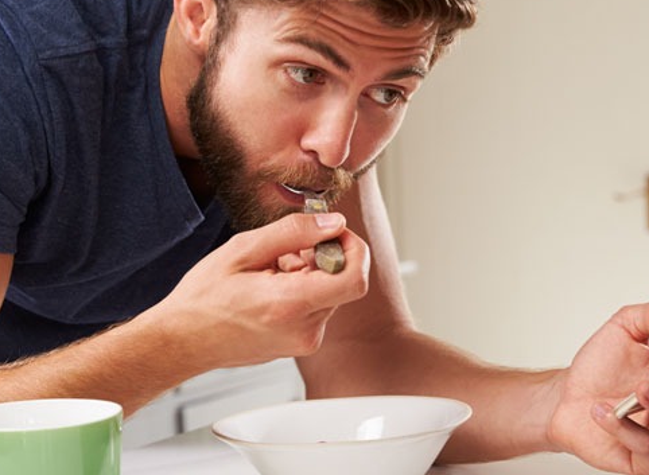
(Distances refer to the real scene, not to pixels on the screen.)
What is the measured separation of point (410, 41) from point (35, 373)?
0.41 m

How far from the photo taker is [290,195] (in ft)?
4.06

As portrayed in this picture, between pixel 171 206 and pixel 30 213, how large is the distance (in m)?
0.15

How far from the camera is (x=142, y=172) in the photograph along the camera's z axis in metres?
1.27

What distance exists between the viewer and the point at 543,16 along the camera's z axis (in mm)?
4012

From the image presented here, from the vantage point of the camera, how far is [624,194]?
3.90m

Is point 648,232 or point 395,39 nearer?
point 395,39

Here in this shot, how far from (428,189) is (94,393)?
10.7ft

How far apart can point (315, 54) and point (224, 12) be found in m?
0.10

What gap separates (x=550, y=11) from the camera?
4000mm

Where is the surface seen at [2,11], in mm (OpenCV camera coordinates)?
(-249, -175, 1130)

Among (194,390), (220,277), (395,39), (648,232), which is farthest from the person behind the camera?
(648,232)

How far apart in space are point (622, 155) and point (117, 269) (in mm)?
2780

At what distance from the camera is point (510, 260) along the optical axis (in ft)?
13.6

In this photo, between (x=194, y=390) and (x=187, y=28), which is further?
(x=194, y=390)

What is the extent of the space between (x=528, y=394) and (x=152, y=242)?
14.1 inches

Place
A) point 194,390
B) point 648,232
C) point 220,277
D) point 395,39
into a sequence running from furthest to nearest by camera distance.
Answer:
point 648,232, point 194,390, point 395,39, point 220,277

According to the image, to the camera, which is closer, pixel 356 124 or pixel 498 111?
pixel 356 124

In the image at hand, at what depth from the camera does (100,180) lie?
126 cm

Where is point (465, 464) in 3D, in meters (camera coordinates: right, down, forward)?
(0.11, 0.18, 1.18)

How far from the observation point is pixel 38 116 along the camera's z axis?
113 cm

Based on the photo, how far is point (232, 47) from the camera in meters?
1.23

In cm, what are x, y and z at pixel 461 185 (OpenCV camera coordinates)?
(38, -15, 419)
